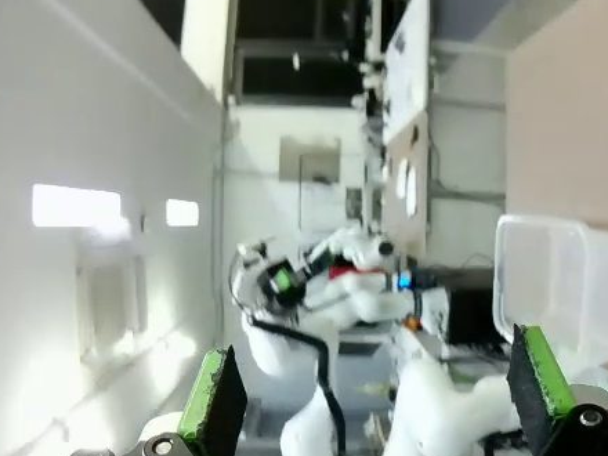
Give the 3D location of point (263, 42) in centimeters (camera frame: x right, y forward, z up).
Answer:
(-45.7, 504.5, 194.9)

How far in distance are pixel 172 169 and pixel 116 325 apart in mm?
1458

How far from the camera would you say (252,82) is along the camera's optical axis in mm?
5110

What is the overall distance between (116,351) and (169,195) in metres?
1.410

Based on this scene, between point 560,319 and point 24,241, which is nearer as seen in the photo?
point 560,319

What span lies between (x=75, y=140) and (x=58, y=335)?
3.201 ft

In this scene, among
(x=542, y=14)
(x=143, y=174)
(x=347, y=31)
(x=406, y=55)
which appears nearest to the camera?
(x=406, y=55)

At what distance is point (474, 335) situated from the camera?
2.038 m

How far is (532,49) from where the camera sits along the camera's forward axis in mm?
904

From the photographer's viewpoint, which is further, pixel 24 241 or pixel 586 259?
pixel 24 241

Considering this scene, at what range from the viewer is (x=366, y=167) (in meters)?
5.100

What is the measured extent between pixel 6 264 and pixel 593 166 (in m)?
2.047

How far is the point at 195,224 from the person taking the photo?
4553 millimetres

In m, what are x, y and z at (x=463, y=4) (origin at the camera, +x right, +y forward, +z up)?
(1.392, 4.042, 2.015)

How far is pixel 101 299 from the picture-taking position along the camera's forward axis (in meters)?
2.710

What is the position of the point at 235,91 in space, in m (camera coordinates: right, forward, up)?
(-0.734, 5.119, 1.420)

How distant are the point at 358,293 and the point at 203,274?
3.095 metres

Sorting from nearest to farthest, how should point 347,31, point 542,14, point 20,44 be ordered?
point 20,44 < point 542,14 < point 347,31

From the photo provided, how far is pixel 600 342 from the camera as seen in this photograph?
657 millimetres

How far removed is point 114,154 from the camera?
2856 mm

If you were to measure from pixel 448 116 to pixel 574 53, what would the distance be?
9.548 feet

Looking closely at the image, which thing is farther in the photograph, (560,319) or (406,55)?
(406,55)

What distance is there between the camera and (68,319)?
2.328 m
